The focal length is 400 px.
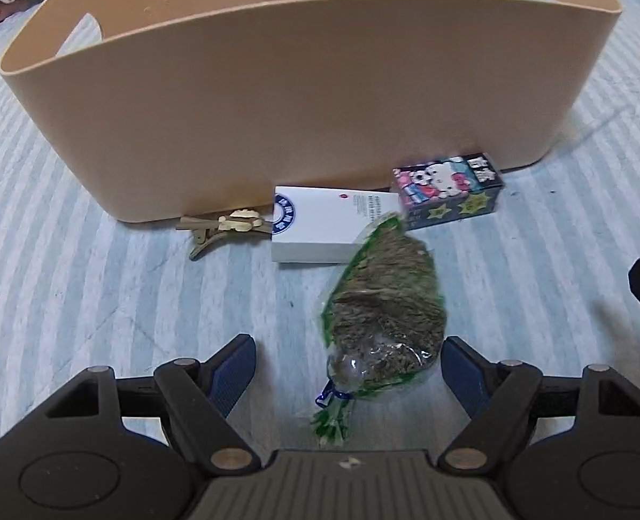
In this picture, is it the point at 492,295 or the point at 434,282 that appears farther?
the point at 492,295

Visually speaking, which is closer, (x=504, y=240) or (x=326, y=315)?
(x=326, y=315)

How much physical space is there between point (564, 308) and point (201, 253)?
0.18 meters

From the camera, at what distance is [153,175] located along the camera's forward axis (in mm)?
162

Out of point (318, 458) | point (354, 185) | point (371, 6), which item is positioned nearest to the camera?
point (318, 458)

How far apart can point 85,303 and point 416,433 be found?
0.17 meters

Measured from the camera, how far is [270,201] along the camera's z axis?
7.52 inches

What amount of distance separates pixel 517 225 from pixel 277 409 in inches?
5.64

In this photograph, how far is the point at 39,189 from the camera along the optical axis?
0.728 ft

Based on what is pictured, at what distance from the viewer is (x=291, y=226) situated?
0.17 m

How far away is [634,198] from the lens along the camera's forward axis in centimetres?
18.4

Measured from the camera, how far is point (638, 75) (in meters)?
0.25

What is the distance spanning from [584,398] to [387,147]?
13.0 cm

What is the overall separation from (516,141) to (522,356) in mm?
106

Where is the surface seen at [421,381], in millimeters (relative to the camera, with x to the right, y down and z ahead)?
(39, 48, 149)

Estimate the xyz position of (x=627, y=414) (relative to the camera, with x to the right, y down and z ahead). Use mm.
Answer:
(69, 37, 66)

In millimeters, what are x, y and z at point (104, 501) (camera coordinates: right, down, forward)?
(-34, 37, 47)

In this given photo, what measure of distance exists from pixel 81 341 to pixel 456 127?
0.20 meters

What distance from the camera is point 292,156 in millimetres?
164

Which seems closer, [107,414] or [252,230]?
[107,414]

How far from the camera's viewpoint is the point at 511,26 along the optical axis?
0.374 feet

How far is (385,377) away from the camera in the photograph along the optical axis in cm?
12.7

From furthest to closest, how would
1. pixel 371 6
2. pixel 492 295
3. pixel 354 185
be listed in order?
pixel 354 185, pixel 492 295, pixel 371 6
